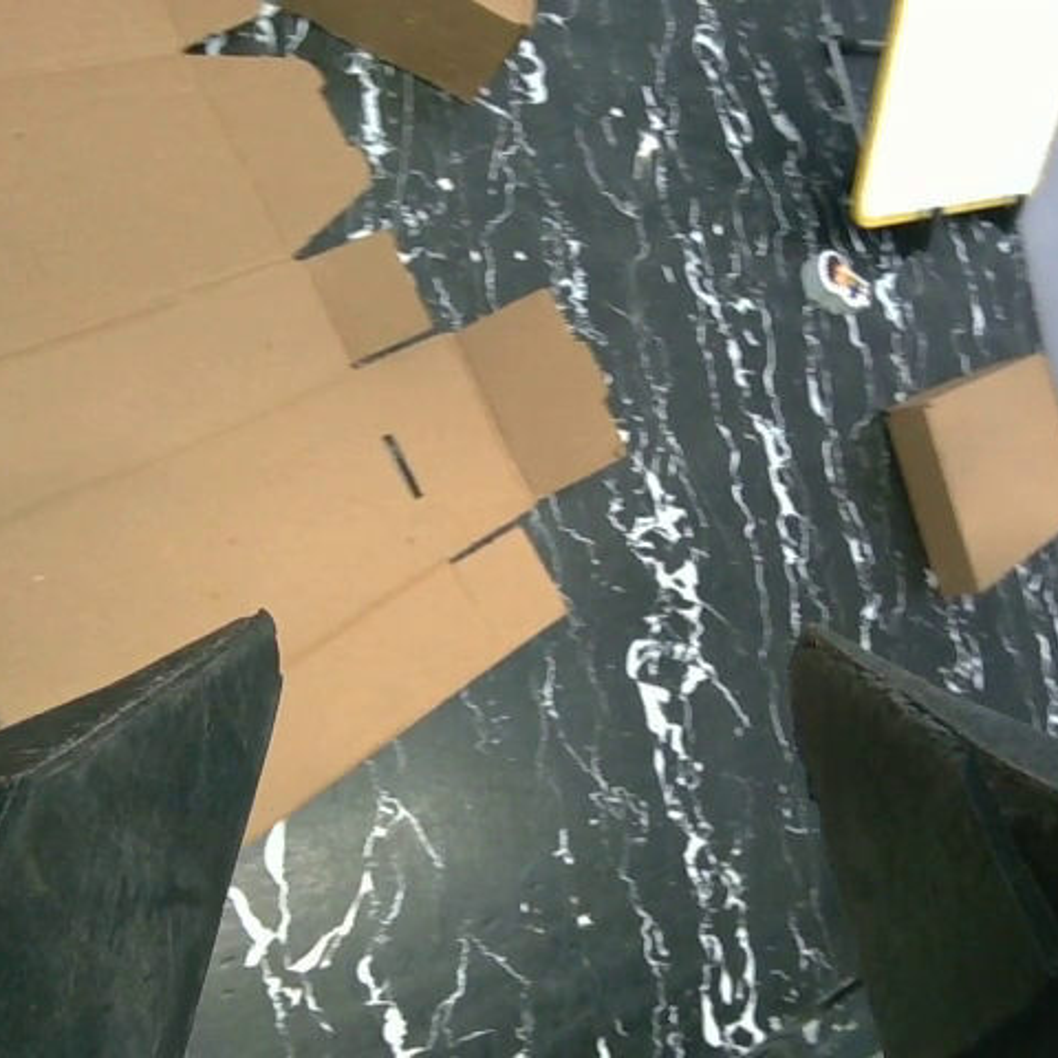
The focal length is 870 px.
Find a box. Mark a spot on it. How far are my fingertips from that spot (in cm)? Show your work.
Where the fingertips would meet: pixel (528, 645), depth ≈ 14.9 cm
Box: pixel (984, 446), depth ≈ 60.0 cm
Ahead = object depth − fingertip depth = 60.0 − 14.9 = 45.1 cm
Right of the fingertips ≈ 31.3 cm
Down from the fingertips ≈ -8.1 cm
Total distance = √(ahead² + right² + down²) = √(45.1² + 31.3² + (-8.1)²) = 55.5 cm
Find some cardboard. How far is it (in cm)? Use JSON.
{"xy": [137, 430], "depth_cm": 31.2}
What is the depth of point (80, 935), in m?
0.086
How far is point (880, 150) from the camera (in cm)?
53.8
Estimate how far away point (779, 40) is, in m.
0.588
